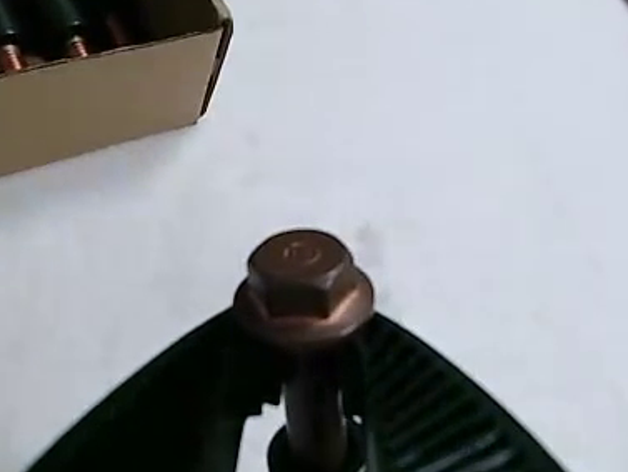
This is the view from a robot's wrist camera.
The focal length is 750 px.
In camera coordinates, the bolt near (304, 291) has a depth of 117 millimetres.
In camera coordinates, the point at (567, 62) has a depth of 356 millimetres.
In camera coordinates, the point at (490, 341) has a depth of 271 millimetres.
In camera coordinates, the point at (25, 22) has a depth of 257 millimetres.
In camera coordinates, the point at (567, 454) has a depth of 260 millimetres.
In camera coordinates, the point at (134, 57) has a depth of 222 millimetres.
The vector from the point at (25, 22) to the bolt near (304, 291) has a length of 189 millimetres.
